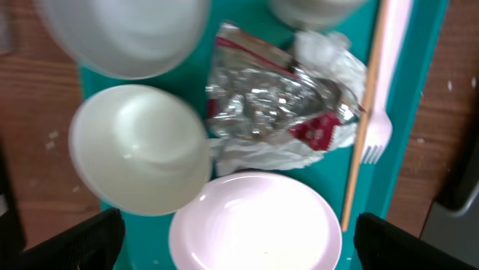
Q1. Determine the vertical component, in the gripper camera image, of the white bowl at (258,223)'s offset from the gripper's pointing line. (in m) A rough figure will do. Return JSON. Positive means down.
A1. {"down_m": 0.14}

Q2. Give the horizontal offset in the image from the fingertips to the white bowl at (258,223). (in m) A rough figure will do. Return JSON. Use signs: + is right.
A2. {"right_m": 0.02}

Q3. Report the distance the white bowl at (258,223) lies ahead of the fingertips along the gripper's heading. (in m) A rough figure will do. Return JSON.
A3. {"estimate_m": 0.13}

